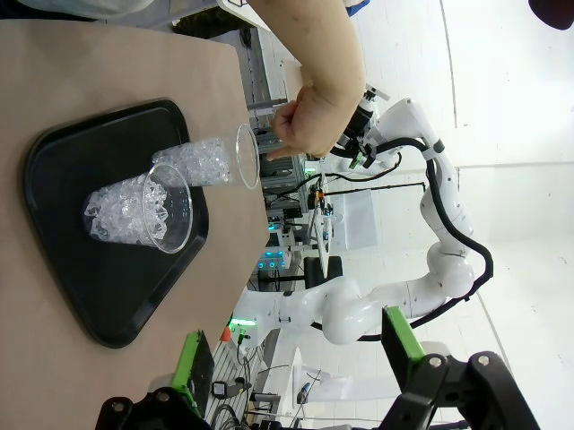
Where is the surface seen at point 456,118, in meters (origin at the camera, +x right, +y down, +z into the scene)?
(1.823, -1.299, 3.165)

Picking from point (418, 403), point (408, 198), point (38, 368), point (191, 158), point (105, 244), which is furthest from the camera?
point (408, 198)

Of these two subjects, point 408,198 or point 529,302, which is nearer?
point 529,302

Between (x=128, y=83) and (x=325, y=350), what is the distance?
2.825 metres

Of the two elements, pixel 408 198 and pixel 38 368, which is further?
pixel 408 198

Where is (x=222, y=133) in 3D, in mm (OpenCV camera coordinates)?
(-167, -231, 708)

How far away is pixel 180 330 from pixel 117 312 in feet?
0.539

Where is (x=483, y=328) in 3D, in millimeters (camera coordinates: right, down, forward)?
(1723, 863, 2515)

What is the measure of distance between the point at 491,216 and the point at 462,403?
415.9 centimetres

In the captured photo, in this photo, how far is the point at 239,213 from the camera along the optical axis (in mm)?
817

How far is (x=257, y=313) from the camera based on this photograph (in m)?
0.924

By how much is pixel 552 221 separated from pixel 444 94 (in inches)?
86.06

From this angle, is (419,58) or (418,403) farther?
(419,58)

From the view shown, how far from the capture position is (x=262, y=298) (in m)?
0.942

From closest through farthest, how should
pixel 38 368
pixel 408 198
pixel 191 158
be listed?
1. pixel 38 368
2. pixel 191 158
3. pixel 408 198

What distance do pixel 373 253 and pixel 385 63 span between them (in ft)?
8.369

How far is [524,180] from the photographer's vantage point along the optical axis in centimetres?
317.8

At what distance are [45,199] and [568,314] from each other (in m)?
3.550

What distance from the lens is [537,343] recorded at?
6.941 ft

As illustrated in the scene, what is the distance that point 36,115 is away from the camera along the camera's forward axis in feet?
0.767

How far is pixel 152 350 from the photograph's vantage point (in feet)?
1.446

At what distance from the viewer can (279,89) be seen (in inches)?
138.47

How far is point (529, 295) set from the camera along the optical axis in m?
2.639
